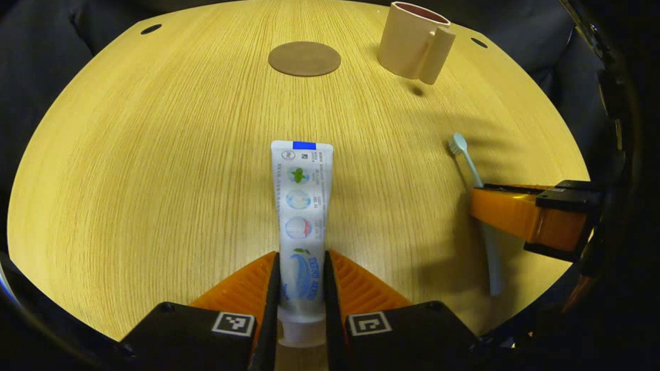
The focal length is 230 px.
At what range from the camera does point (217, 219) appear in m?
0.146

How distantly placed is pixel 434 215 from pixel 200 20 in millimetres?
508

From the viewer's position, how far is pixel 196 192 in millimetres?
149

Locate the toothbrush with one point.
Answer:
[493, 263]

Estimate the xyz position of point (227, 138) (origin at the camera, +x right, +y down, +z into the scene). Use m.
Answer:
(-0.085, -0.044, 0.172)

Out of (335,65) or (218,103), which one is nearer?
(218,103)

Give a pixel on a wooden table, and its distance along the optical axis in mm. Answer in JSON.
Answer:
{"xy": [150, 138], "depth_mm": 159}

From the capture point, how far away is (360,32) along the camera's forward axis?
0.289 m

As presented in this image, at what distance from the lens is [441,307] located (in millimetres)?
73

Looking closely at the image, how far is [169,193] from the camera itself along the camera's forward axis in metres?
0.145

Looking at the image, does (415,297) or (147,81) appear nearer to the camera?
(415,297)

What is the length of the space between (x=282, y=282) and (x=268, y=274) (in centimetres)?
1.2

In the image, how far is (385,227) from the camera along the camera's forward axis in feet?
0.536

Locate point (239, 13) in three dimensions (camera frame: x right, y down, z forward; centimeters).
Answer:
(-16.1, -36.7, 28.9)

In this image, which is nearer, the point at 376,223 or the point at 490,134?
the point at 376,223

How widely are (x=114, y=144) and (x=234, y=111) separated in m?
0.135

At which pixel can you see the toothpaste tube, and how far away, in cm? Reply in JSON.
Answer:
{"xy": [302, 237], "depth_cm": 12.4}

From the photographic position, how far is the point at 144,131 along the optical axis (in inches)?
6.33

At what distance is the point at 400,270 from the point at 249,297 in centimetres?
10.8

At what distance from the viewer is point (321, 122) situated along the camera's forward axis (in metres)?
0.192
